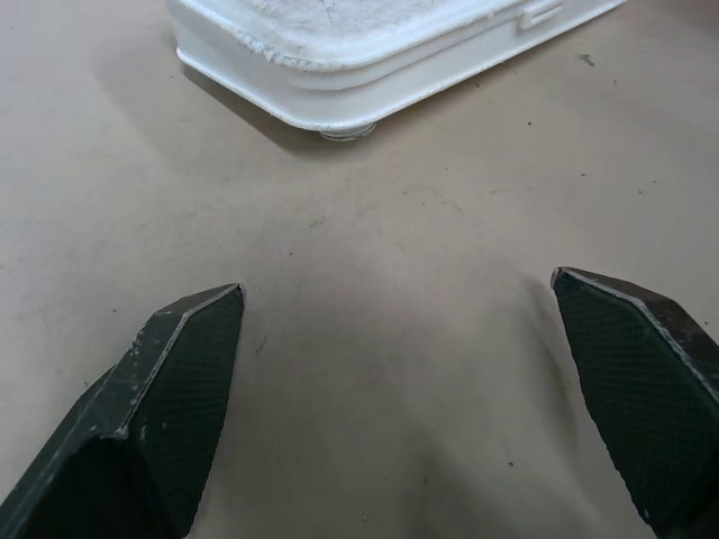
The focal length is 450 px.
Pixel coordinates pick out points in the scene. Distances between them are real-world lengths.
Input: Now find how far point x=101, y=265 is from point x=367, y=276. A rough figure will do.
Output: Straight line: 71 mm.
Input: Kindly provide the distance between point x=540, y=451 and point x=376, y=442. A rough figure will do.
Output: It's about 35 mm.
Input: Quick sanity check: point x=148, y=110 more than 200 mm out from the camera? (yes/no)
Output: no
